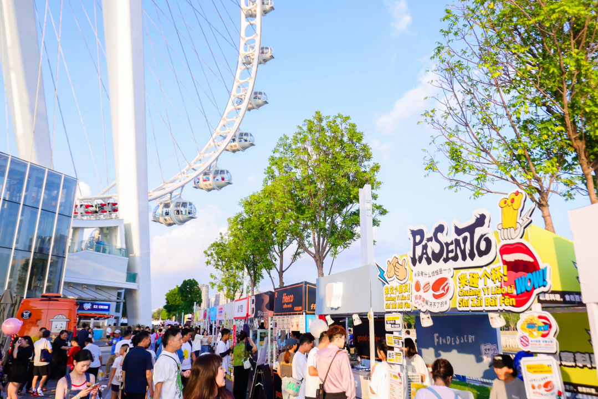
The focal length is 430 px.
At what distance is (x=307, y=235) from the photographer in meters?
21.5

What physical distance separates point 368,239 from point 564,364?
13.4 feet

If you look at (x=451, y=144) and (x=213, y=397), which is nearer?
(x=213, y=397)

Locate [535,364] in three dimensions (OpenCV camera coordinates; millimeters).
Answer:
(2409, 1679, 4391)

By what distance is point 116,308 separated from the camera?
35.4 m

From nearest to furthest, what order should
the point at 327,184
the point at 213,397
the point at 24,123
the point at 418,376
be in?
the point at 213,397 < the point at 418,376 < the point at 327,184 < the point at 24,123

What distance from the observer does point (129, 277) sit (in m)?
33.4

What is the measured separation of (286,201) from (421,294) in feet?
47.4

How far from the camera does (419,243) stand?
6.55 meters

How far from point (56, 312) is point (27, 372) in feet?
23.8

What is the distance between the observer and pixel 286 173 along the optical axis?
21141 millimetres

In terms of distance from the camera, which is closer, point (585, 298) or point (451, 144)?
point (585, 298)

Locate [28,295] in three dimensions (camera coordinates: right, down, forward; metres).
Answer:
(-13.07, 4.65, 20.84)

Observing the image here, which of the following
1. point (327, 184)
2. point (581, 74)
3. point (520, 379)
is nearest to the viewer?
point (520, 379)

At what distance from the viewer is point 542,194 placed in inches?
400

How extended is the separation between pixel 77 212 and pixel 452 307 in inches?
1436

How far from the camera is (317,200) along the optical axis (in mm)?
20234

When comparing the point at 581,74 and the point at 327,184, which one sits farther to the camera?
the point at 327,184

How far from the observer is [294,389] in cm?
630

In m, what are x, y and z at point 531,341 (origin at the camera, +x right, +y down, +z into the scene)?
(2.41, 1.47, 4.48)

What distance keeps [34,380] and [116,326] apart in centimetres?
2539

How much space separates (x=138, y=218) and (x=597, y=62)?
30872 millimetres

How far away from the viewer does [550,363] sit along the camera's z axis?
427 cm
